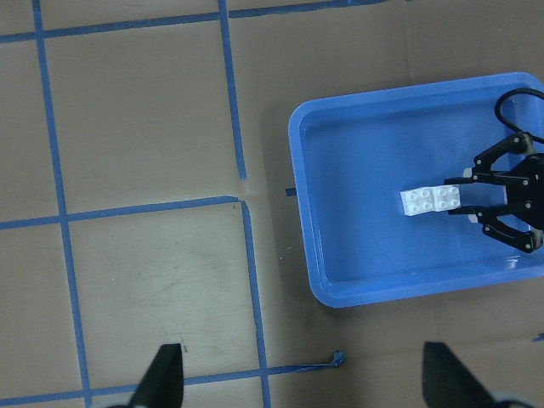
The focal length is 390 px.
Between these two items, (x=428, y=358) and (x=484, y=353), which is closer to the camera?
(x=428, y=358)

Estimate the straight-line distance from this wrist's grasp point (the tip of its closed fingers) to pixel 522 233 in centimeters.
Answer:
37.8

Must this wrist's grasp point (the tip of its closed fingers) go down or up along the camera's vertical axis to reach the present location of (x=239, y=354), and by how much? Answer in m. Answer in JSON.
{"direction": "down", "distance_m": 0.146}

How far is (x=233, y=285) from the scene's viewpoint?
526 mm

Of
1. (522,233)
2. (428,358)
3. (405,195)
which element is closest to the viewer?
(428,358)

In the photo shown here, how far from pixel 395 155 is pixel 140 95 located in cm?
34.5

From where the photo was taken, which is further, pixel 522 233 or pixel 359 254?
pixel 359 254

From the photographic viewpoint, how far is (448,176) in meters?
0.526

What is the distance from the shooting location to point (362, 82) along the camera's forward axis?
20.49 inches

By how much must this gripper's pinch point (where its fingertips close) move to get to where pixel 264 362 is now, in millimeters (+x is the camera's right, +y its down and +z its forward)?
(-27, 157, 371)

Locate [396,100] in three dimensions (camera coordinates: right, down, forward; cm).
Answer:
(15.2, -12.9, 49.5)

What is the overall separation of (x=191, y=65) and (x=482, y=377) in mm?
578

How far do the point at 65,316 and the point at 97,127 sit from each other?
255 mm

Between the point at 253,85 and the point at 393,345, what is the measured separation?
39.7cm

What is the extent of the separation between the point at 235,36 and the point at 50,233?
356 mm

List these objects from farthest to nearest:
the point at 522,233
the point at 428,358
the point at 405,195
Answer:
the point at 405,195, the point at 522,233, the point at 428,358

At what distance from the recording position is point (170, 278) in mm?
524

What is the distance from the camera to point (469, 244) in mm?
531

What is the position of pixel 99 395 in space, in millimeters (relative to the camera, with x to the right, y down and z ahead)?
(-237, 259, 527)

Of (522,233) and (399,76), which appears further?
(399,76)

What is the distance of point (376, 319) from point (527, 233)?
213mm

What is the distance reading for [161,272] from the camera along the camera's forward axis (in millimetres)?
523

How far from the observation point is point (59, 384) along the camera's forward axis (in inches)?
20.70

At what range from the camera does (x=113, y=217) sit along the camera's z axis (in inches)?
20.44

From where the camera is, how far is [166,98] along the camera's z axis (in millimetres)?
515

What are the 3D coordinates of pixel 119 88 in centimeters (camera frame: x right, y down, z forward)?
(-20.4, -15.0, 51.3)

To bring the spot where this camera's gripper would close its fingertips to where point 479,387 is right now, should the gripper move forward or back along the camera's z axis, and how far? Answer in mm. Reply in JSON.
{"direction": "back", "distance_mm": 48}
